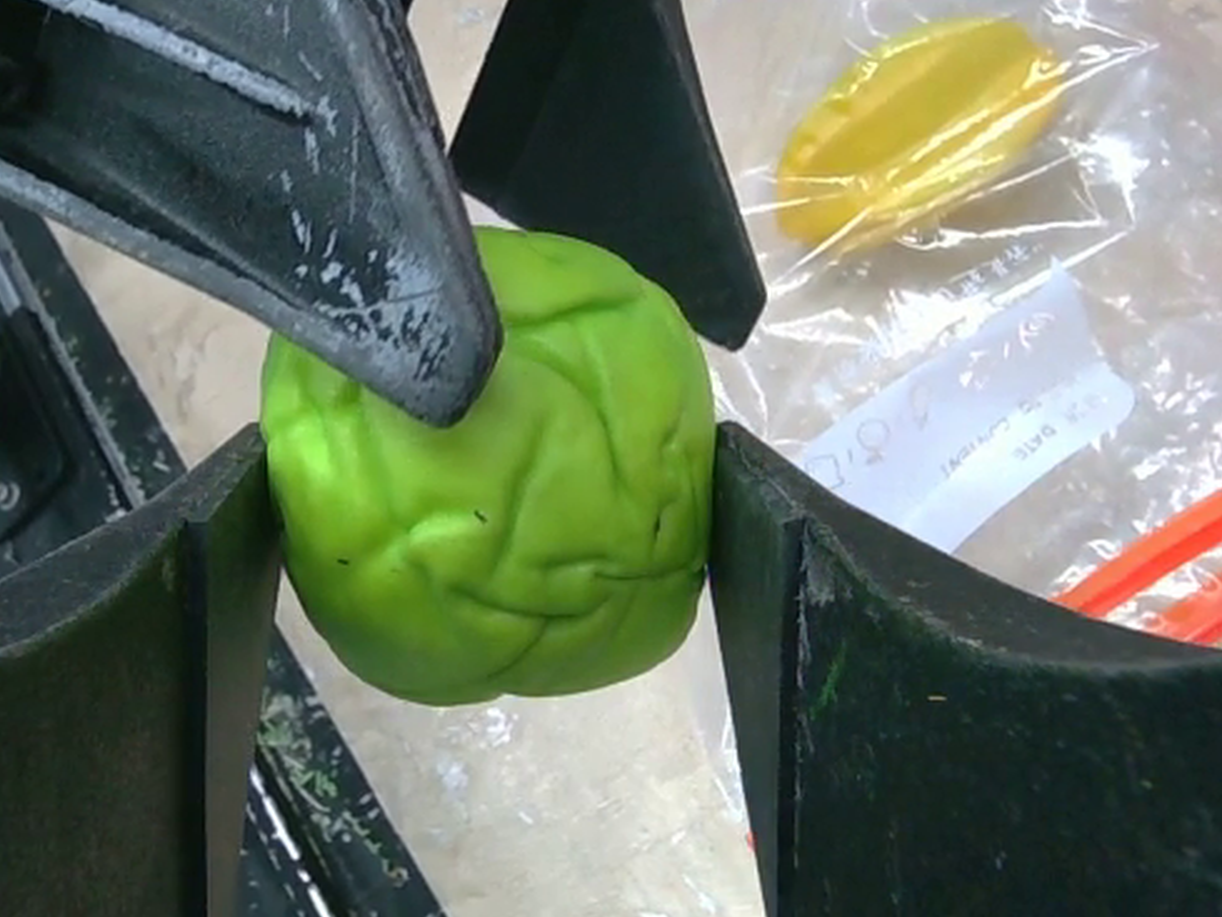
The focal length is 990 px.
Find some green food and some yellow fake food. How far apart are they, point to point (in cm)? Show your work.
Green food: pixel (518, 548), depth ≈ 11.5 cm
Yellow fake food: pixel (923, 123), depth ≈ 30.9 cm
Offset in the image plane ≈ 16.0 cm
Depth offset = 30.9 − 11.5 = 19.4 cm
Total distance = √(offset in the image plane² + depth offset²) = √(16.0² + 19.4²) = 25.1 cm
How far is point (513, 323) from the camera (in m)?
0.12
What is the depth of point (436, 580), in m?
0.12
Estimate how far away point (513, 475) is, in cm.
11.5
